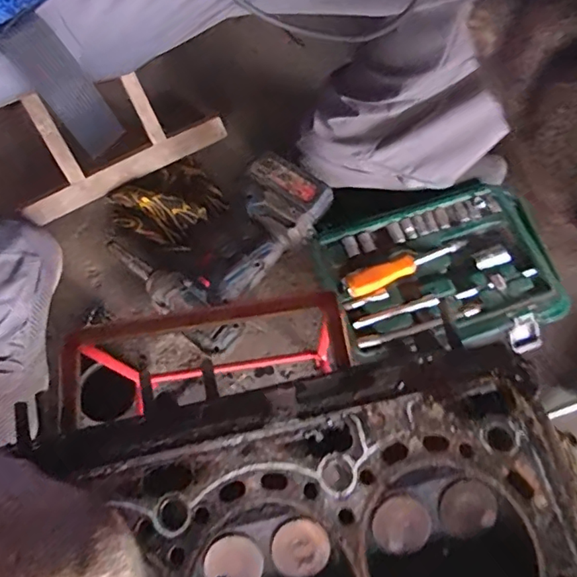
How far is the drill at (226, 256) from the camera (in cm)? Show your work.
Opposite edges: (275, 154), (159, 312)
True size ≈ 23.3 cm
Apparent size = √((275 − 159)² + (312 − 154)²) = 196 px
Focal length ≈ 520 px
Depth = focal length × true size ÷ apparent size = 520 × 23.3 ÷ 196 = 61.8 cm
